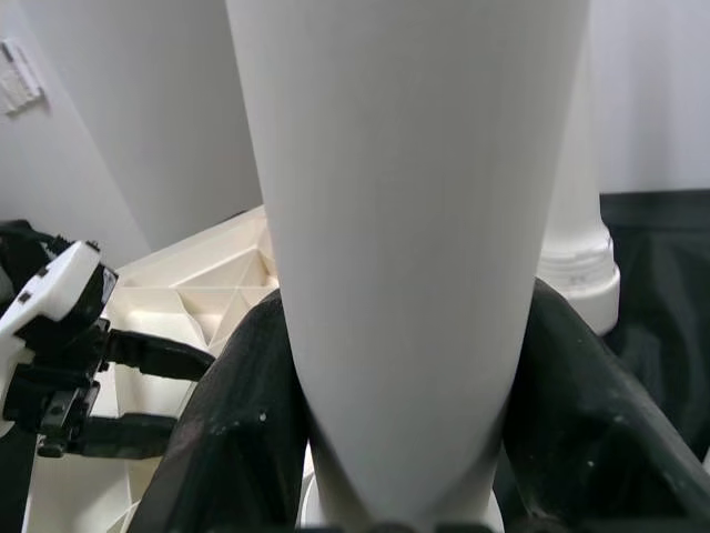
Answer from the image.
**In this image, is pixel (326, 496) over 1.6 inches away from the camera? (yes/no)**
yes

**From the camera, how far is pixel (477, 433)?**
2.5 inches

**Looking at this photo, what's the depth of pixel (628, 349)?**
12.4 inches

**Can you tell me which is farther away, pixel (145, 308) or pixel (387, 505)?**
pixel (145, 308)

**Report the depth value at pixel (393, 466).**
2.5 inches

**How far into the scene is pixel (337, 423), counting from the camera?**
2.5 inches

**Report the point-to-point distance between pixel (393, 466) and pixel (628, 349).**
12.4 inches

